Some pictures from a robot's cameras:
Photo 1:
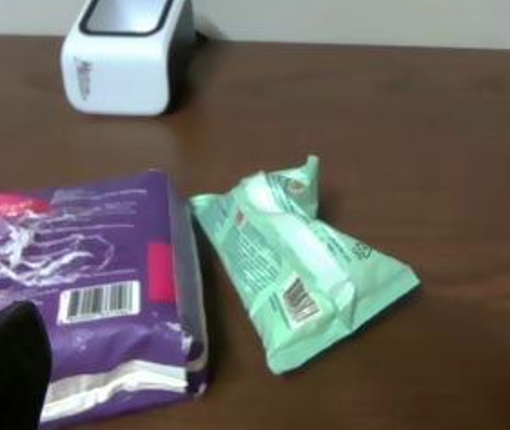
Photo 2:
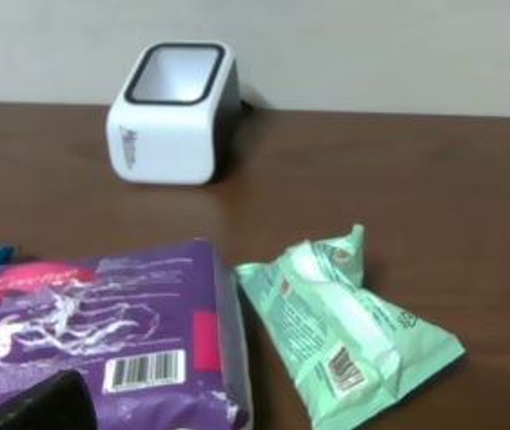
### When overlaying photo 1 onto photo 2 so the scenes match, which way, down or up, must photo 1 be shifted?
Down.

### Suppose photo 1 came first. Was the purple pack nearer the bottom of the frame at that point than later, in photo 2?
No.

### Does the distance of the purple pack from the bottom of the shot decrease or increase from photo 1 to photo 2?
Decrease.

